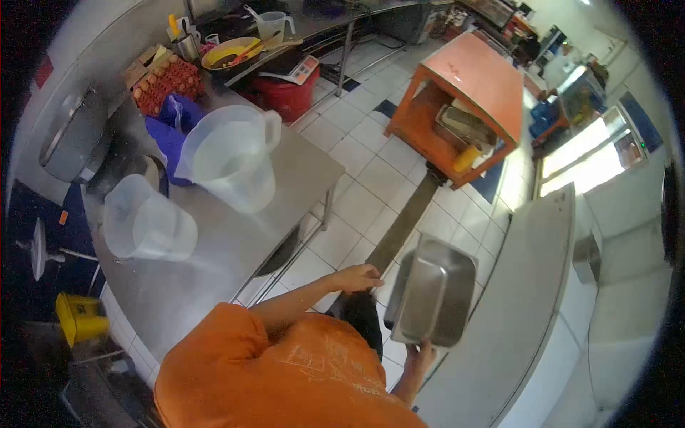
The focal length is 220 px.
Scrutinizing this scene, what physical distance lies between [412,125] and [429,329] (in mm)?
1500

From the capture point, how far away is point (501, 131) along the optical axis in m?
1.027

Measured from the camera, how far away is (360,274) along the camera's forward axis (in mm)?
494

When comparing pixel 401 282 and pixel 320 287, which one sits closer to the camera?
pixel 320 287

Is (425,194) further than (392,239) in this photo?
Yes

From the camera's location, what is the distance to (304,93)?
54.32 inches

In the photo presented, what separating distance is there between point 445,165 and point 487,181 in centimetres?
59.8

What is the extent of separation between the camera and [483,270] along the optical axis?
1534 millimetres

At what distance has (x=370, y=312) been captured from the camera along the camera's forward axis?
4.104ft

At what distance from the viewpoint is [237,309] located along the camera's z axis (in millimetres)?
341

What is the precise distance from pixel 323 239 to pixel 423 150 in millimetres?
1054

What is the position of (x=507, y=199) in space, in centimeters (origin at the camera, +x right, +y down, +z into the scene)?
(170.8, -13.9, 183.1)

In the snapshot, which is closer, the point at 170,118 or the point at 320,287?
the point at 320,287

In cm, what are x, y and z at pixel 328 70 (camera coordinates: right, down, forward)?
(-15.4, -144.4, 189.2)

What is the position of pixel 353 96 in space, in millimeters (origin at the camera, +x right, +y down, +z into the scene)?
(92, -1082, 1847)

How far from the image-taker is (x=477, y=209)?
5.468 ft

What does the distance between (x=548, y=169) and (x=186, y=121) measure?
348.0 cm

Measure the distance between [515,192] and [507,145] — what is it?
3.872 feet

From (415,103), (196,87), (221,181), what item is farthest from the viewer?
(415,103)

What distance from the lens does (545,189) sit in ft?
5.738

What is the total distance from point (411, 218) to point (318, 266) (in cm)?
78.4

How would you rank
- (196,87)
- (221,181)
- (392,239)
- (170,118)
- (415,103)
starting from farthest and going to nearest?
1. (415,103)
2. (392,239)
3. (196,87)
4. (170,118)
5. (221,181)

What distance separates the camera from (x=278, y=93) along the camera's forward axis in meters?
1.248
